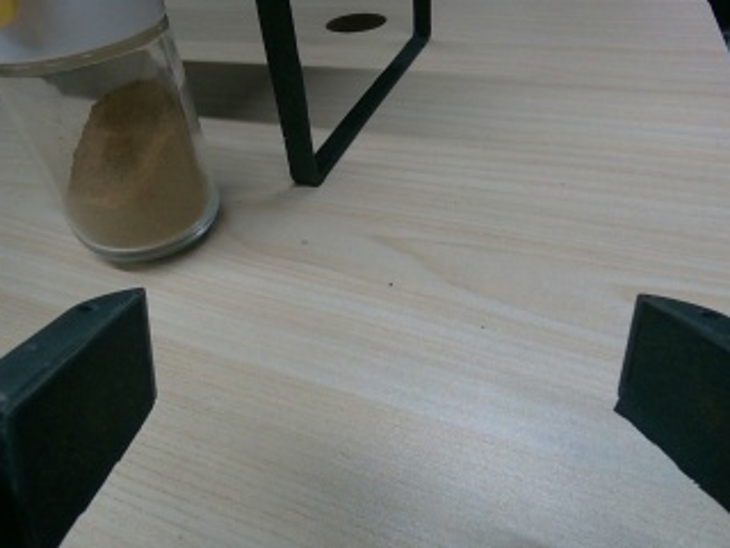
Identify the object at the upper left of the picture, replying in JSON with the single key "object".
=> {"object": "clear jar of brown powder"}
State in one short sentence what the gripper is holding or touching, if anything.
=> The gripper is open and isn't holding anything.
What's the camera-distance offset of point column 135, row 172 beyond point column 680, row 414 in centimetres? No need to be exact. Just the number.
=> 9
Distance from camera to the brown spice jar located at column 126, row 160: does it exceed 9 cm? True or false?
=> true
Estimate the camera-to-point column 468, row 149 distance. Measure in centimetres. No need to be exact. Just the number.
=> 25
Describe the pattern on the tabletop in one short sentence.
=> The tabletop has a pale wood-grain pattern of fine streaks.
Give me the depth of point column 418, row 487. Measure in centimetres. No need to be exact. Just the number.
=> 12
